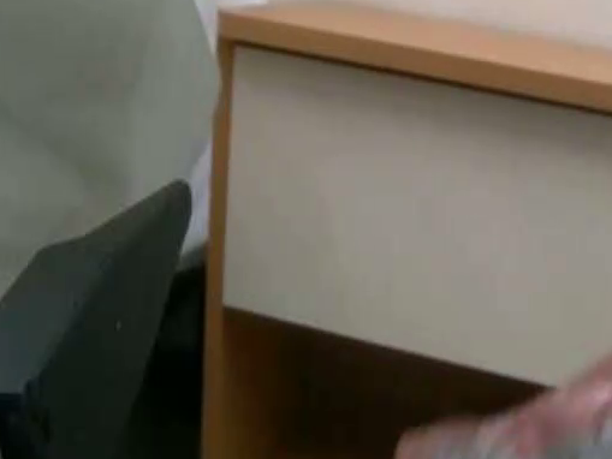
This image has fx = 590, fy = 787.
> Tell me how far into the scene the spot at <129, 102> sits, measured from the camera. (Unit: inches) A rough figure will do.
Along the camera's viewing axis, the spot at <129, 102> is 10 inches out.
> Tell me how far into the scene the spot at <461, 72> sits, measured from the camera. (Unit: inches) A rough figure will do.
Along the camera's viewing axis, the spot at <461, 72> is 14 inches out.
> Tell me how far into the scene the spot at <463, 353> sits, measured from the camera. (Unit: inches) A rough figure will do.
Along the camera's viewing axis, the spot at <463, 353> is 16 inches out.
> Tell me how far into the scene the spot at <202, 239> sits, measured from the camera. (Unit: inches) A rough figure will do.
Along the camera's viewing axis, the spot at <202, 239> is 20 inches out.
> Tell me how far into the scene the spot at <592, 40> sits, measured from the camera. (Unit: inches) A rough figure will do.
Along the camera's viewing axis, the spot at <592, 40> is 25 inches out.
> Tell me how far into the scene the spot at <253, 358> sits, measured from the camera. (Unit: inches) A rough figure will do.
Along the camera's viewing axis, the spot at <253, 358> is 21 inches out.
